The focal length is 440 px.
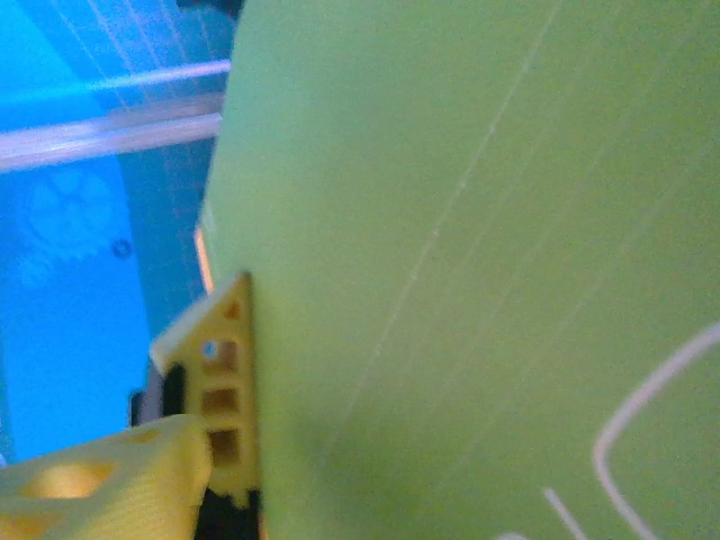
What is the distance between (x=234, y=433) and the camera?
0.379 ft

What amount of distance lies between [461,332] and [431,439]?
0.058 ft

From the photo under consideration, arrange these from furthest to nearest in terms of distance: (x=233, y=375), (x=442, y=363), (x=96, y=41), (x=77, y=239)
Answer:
1. (x=77, y=239)
2. (x=96, y=41)
3. (x=233, y=375)
4. (x=442, y=363)

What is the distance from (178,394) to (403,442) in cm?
6.6

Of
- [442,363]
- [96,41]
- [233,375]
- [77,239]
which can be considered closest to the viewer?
[442,363]

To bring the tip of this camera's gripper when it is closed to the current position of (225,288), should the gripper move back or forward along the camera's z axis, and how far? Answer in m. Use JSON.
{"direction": "forward", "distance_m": 0.037}

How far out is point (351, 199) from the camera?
0.09m

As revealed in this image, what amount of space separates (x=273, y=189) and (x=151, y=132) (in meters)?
0.62

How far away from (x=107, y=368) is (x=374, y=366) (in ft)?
2.09

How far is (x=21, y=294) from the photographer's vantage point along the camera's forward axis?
1.969 ft

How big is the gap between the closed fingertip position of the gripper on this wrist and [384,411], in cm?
2.1

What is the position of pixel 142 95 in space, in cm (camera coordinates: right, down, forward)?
(-31.0, -25.3, 61.6)

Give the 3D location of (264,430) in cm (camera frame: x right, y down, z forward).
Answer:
(-2.5, 4.1, 11.5)

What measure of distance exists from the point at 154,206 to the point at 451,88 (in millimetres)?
672

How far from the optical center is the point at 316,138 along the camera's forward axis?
0.10 m

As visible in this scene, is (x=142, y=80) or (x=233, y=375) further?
(x=142, y=80)

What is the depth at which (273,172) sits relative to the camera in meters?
0.13

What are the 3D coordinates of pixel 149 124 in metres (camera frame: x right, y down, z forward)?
(-0.312, -0.221, 0.642)

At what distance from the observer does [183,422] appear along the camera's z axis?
8.6cm

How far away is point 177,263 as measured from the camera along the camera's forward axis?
0.64 m

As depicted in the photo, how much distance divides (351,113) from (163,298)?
2.000 ft

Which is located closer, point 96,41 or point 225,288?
point 225,288

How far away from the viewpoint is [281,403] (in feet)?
0.35

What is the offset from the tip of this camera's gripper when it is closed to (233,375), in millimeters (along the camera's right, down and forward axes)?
(-36, -7, 25)

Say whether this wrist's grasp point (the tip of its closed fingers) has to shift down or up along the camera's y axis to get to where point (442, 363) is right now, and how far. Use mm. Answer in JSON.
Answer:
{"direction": "up", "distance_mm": 22}

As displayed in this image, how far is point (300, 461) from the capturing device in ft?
0.32

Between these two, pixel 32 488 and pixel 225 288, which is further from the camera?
pixel 225 288
